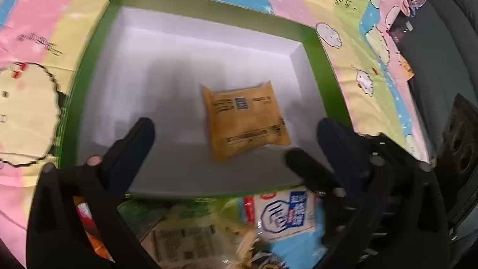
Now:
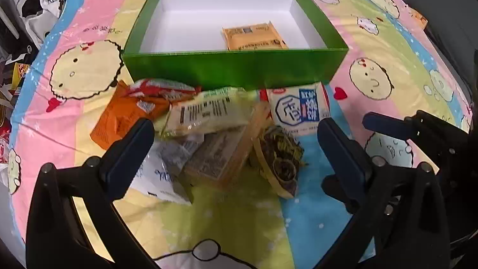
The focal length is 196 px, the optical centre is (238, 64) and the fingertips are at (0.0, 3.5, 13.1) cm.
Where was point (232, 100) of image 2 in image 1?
[217, 229]
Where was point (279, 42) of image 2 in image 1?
[279, 128]
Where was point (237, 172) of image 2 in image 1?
out of view
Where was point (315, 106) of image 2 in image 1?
[303, 211]
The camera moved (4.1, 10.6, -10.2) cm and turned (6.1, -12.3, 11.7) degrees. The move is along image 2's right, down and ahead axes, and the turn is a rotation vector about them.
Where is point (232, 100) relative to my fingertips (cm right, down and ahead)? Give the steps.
Same point in image 1: (217, 229)
Lens distortion: too large to triangulate
Estimated depth ≈ 20.1 cm
Right of the camera = (x - centre x) * depth / focal length = (232 - 238) * 20.1 / 196 = -0.6 cm
Down from the camera = (y - centre y) * depth / focal length = (100 - 64) * 20.1 / 196 = 3.7 cm
Offset = (right, down, depth) - fingertips = (-0.6, 3.7, 20.1) - (0.0, 3.5, 13.1) = (-0.6, 0.2, 7.0) cm
Between the fingers? no
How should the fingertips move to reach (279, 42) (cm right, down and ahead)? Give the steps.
Same point in image 1: (279, 128)
Lens distortion: small
Without the rotation = (279, 128) rotated by (-6.1, 12.3, -11.7) degrees = (345, 143)
Shift in y = 143 - 42 = 101 px
Pixels from centre = 143 - 64 = 79 px
Depth = (focal length * move down - pixels from centre * move ahead) / shift = (196 * 10.6 - 79 * (-10.2)) / 101 = (2077.6 - (-805.8)) / 101 = 2883.4 / 101 = 28.5 cm
Right of the camera ≈ 6.1 cm
Down from the camera ≈ -3.1 cm
Offset = (right, down, depth) - fingertips = (6.1, -3.1, 28.5) - (0.0, 3.5, 13.1) = (6.1, -6.6, 15.4) cm
Between the fingers? no
